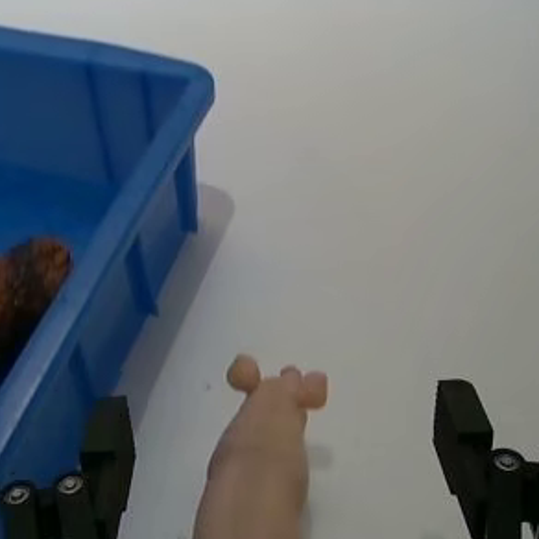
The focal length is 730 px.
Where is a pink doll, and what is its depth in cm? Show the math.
Location: (263, 455)
Opposite edges: (210, 464), (309, 485)
Apparent span = √((309 − 210)² + (485 − 464)²) = 101 px
Real span ≈ 2.8 cm
Distance from the camera = focal length × real span ÷ apparent span = 730 × 2.8 ÷ 101 = 20.2 cm
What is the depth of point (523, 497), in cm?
14.4
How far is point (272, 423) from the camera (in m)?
0.21
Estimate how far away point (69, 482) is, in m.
0.15
